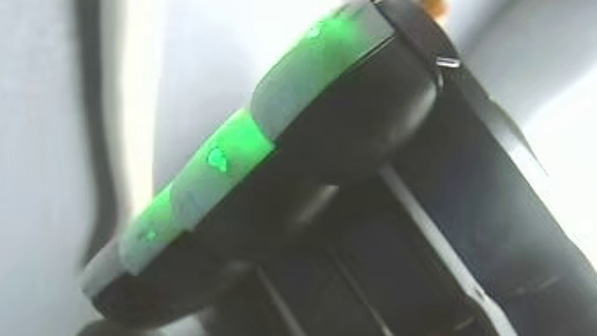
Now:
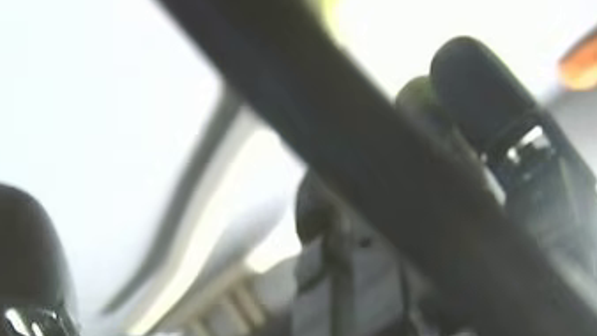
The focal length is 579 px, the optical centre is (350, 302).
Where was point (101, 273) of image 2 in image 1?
[50, 219]
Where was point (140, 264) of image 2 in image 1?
[92, 205]
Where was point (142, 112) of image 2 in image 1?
out of view
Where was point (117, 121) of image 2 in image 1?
out of view
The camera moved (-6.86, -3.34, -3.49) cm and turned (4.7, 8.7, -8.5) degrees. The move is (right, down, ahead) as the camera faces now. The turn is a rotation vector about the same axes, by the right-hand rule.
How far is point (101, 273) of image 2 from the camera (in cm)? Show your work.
In image 1: (50, 219)
Lens distortion: small
With the camera's turn undone = (50, 219) rotated by (-4.7, -8.7, 8.5) degrees = (-53, 208)
Parallax in x = -53 - 101 = -154 px
Pixels from centre = -53 - 350 = -403 px
Depth = (focal length × move right - pixels from centre × move ahead) / parallax = (579 × (-6.86) - (-403) × (-3.49)) / (-154) = (-3971.94 - 1406.47) / (-154) = -5378.41 / (-154) = 34.9 cm
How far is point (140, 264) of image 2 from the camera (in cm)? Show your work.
In image 1: (92, 205)
Lens distortion: small
With the camera's turn undone = (92, 205) rotated by (-4.7, -8.7, 8.5) degrees = (-2, 201)
Parallax in x = -2 - 140 = -142 px
Pixels from centre = -2 - 350 = -352 px
Depth = (focal length × move right - pixels from centre × move ahead) / parallax = (579 × (-6.86) - (-352) × (-3.49)) / (-142) = (-3971.94 - 1228.48) / (-142) = -5200.42 / (-142) = 36.6 cm
